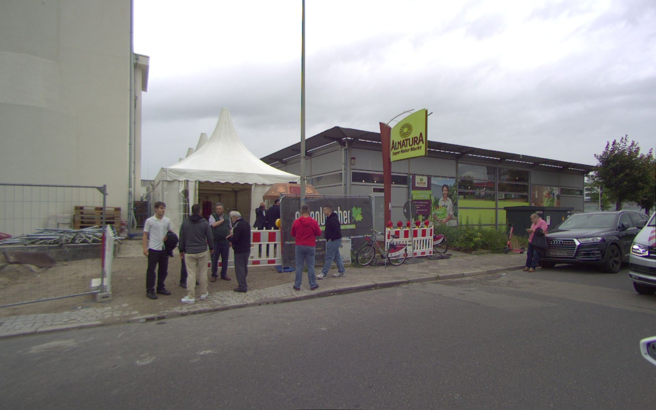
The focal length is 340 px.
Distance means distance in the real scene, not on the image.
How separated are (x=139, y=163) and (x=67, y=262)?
86.4ft

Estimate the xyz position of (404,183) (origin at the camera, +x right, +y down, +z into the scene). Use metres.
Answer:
(3.89, -1.21, 17.82)

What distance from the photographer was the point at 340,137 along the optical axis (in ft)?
52.0

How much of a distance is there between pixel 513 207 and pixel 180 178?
17.4 m

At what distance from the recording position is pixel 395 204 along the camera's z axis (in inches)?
693

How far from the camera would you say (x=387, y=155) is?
14338mm

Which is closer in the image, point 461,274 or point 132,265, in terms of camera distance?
point 132,265

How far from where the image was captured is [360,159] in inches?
647

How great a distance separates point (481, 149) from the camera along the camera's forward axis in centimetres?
1939

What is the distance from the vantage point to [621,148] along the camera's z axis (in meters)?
22.5

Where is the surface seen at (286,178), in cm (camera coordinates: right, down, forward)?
(-169, -105, 1285)

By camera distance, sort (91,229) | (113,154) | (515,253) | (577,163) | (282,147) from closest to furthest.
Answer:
(91,229), (113,154), (515,253), (282,147), (577,163)

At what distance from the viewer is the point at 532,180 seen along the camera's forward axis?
2407cm

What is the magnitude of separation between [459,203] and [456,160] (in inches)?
98.3

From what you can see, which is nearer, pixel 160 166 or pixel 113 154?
pixel 160 166

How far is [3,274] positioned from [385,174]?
12134mm

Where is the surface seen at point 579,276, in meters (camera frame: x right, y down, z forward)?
(6.05, 1.62, 8.17)

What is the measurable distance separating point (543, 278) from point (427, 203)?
10.8 meters

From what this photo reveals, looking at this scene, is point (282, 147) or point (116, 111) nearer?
point (116, 111)

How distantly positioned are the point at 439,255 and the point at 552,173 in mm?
19275

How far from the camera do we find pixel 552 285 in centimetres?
724

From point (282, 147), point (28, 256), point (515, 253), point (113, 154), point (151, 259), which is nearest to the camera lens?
point (151, 259)

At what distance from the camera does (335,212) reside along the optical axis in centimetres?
825
